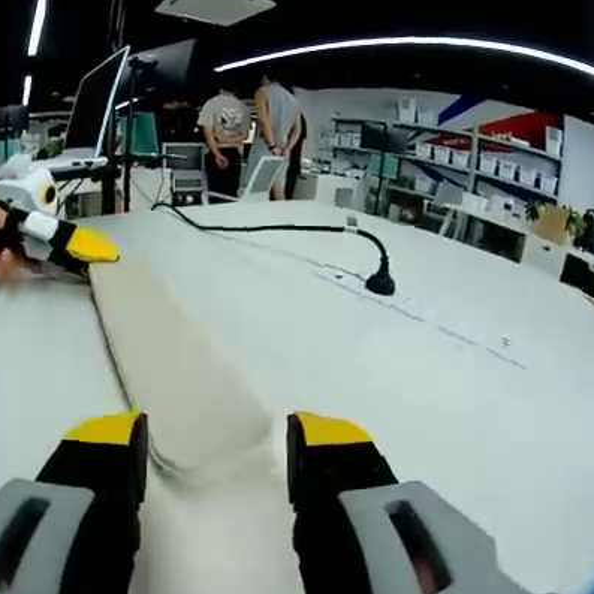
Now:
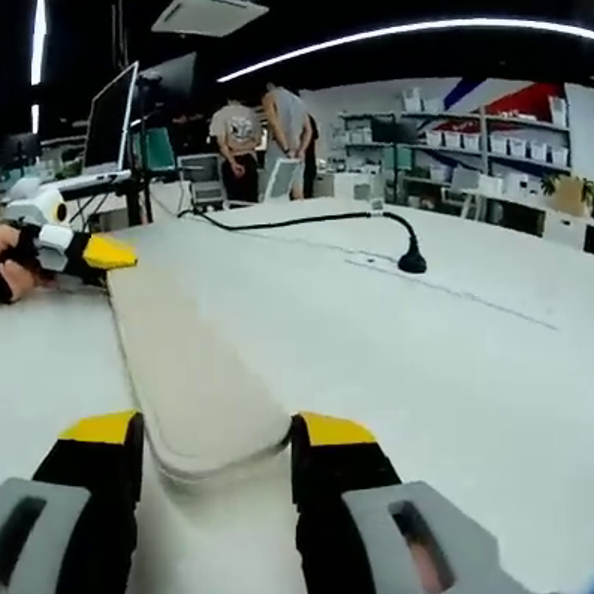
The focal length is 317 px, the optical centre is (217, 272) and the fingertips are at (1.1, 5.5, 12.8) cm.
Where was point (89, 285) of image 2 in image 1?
[70, 272]
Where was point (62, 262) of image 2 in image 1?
[46, 251]
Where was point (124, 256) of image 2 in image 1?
[107, 252]
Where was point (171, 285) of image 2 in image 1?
[150, 283]
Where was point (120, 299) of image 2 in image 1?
[103, 294]
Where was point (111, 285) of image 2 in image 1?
[94, 278]
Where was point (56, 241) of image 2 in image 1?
[41, 231]
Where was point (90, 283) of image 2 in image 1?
[71, 271]
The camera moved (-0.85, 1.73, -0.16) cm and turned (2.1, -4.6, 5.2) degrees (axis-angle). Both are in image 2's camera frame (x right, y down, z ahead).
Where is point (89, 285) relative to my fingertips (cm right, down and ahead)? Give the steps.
Same point in image 1: (70, 272)
Lens distortion: too large to triangulate
Estimated depth: about 32.7 cm
Right of the camera: about -14.1 cm
Down from the camera: about 1.3 cm
From the fingertips = (right, down, depth) - fingertips = (-14.1, 1.3, 32.7) - (1.1, 5.5, 12.8) = (-15.2, -4.2, 19.9) cm
Between the fingers? no
